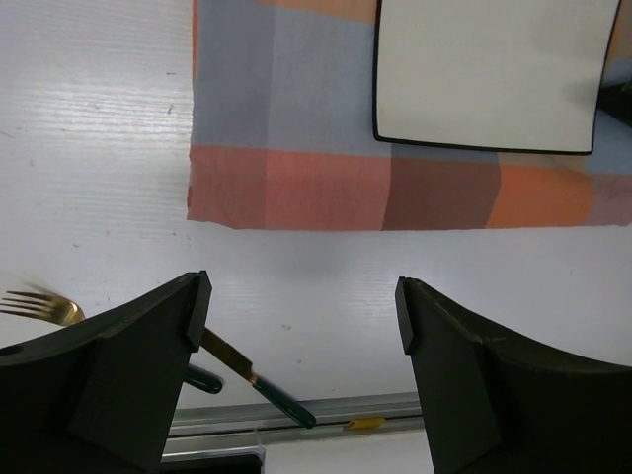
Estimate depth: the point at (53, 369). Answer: Depth: 6.8 centimeters.
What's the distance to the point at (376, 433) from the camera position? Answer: Around 41.6 centimeters.
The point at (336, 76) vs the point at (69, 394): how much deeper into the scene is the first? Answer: Roughly 22.9 centimeters.
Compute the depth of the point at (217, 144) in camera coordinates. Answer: 29.5 centimeters, roughly.
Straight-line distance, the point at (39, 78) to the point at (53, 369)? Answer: Best guess: 29.1 centimeters.
